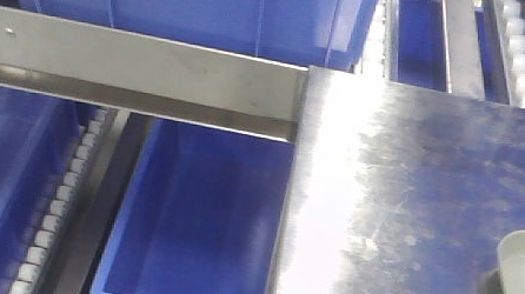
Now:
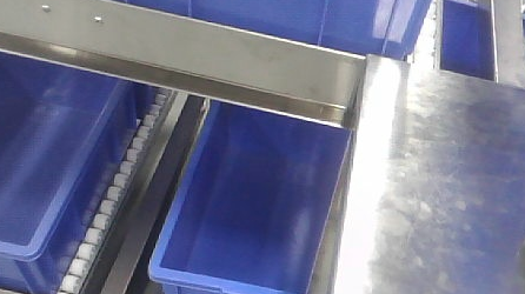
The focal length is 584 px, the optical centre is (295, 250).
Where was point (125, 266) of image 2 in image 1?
[70, 288]
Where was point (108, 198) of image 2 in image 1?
[51, 213]
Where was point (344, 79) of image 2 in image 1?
[287, 92]
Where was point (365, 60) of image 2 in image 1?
[307, 72]
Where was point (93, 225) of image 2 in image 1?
[35, 243]
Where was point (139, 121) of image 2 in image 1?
[83, 128]
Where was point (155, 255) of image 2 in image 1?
[98, 279]
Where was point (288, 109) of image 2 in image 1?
[231, 124]
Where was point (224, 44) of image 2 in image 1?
[152, 56]
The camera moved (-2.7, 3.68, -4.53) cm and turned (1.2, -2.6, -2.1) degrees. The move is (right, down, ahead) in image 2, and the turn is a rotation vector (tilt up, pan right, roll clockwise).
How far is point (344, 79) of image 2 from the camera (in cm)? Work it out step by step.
In image 1: (287, 92)
Lens distortion: small
Without the rotation = (287, 92) rotated by (-1.2, 2.6, 2.1) degrees = (319, 105)
Parallax in y = 105 - 79 = 26 px
Pixels from centre = 105 - 250 = -145 px
Depth = (focal length * move down - pixels from centre * move ahead) / parallax = (584 * 3.68 - (-145) * (-4.53)) / 26 = (2149.12 - 656.85) / 26 = 1492.27 / 26 = 57.4 cm
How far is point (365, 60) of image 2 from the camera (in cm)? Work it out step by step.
In image 1: (307, 72)
Lens distortion: small
Without the rotation = (307, 72) rotated by (-1.2, 2.6, 2.1) degrees = (340, 86)
Parallax in y = 86 - 60 = 26 px
Pixels from centre = 86 - 250 = -164 px
Depth = (focal length * move down - pixels from centre * move ahead) / parallax = (584 * 3.68 - (-164) * (-4.53)) / 26 = (2149.12 - 742.92) / 26 = 1406.2 / 26 = 54.1 cm
